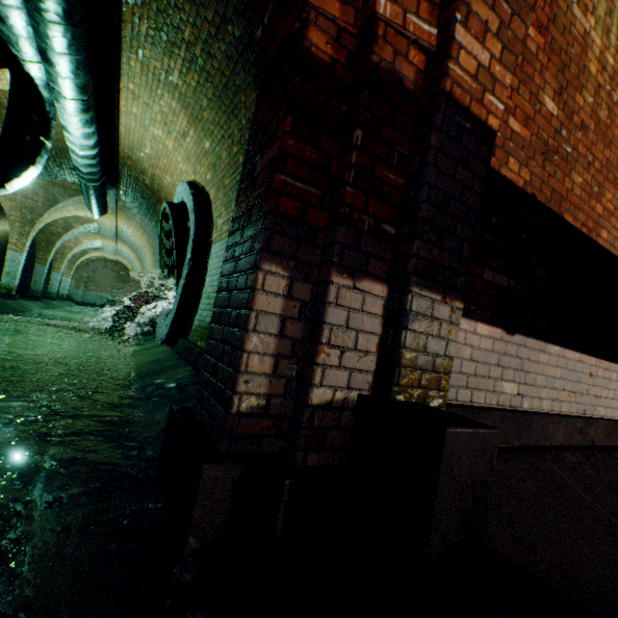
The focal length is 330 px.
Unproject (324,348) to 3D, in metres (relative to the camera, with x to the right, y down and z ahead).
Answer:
(0.07, 0.18, 1.50)

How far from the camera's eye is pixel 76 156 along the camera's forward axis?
22.5 ft

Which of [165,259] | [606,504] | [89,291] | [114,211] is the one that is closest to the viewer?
[606,504]

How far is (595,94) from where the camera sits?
302cm

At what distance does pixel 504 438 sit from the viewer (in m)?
2.25

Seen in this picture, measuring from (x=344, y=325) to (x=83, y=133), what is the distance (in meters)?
6.71

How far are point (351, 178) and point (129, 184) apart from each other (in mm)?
10969

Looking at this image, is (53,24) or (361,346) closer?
(361,346)

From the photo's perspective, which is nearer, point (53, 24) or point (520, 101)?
point (520, 101)

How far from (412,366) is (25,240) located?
52.8 feet

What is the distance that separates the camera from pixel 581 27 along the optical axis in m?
2.85

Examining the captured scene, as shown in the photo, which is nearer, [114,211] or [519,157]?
[519,157]

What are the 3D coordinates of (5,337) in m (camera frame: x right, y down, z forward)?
(-6.27, 0.60, 6.82)

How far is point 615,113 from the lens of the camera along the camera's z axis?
10.6 feet

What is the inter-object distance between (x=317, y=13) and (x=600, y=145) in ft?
9.89

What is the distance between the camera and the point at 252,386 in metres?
1.50

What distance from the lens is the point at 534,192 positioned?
255 centimetres

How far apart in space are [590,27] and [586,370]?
2998 millimetres

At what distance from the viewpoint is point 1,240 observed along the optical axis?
24.1 m

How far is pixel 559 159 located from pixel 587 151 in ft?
1.71

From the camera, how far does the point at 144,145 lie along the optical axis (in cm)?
748

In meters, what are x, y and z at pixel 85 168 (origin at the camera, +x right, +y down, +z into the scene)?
(-4.88, -3.06, 7.30)

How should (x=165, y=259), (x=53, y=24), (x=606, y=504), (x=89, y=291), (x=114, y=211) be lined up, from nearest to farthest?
(x=606, y=504)
(x=53, y=24)
(x=165, y=259)
(x=114, y=211)
(x=89, y=291)
